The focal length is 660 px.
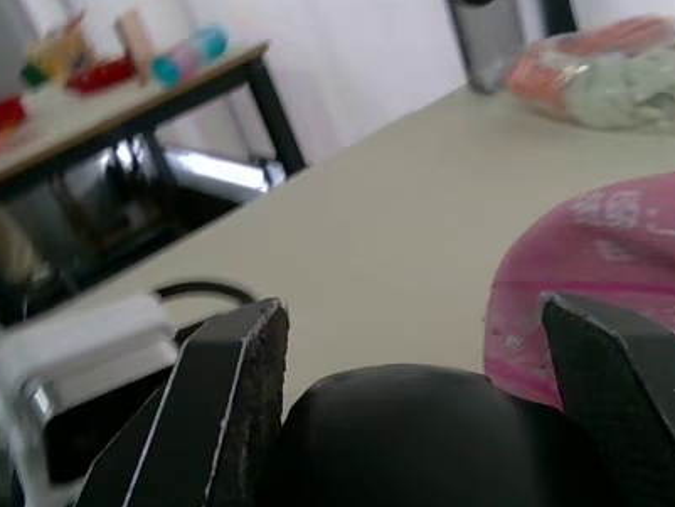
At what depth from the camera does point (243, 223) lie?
79.4 centimetres

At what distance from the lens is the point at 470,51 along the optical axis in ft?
2.807

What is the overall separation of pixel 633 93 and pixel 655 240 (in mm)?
439

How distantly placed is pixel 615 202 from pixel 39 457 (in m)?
0.221

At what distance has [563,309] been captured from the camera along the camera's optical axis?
0.089m

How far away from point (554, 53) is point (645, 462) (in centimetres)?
73.0

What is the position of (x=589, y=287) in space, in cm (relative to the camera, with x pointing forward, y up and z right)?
(26.3, -1.4, 10.2)

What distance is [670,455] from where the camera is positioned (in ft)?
0.196

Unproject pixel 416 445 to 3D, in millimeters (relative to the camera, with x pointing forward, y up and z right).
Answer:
(70, -21, 8)

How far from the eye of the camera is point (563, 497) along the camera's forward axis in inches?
2.67

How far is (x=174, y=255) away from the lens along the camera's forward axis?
78.7 centimetres

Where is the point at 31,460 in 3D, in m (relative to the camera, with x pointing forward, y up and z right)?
(0.193, -0.061, -0.091)

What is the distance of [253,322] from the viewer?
0.082 metres

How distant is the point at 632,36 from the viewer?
69.1 cm

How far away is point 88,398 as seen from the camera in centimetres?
19.0
